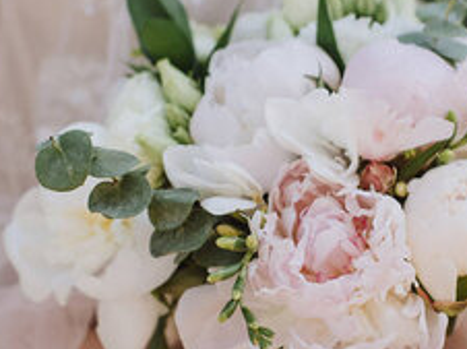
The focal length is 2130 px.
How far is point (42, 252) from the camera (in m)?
1.290
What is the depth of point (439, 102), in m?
1.239
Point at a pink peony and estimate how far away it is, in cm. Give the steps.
Location: (323, 290)
Opposite edges: (178, 308), (414, 277)
Apparent size = sqrt((414 - 178)^2 + (308 - 277)^2) = 238 px
Actual size ≈ 13.5 cm
Depth = focal length * actual size / apparent size = 2130 * 13.5 / 238 = 120.8 cm
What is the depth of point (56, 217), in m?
1.267
